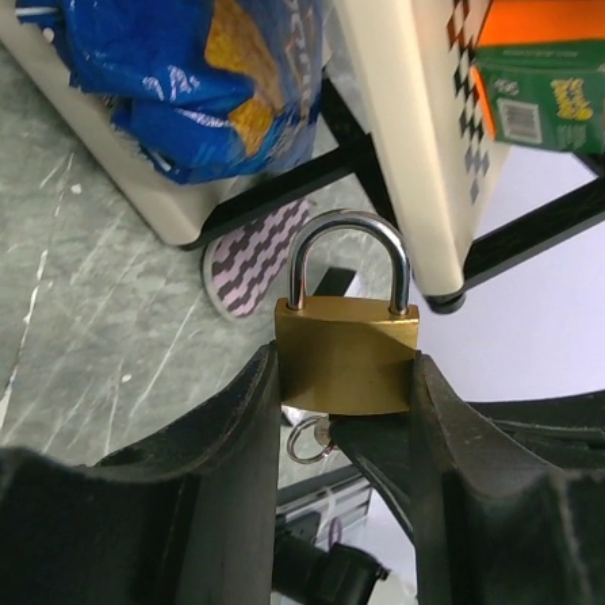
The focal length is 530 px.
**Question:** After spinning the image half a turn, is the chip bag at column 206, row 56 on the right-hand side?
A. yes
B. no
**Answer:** A

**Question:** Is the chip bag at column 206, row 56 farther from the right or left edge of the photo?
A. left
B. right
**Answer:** B

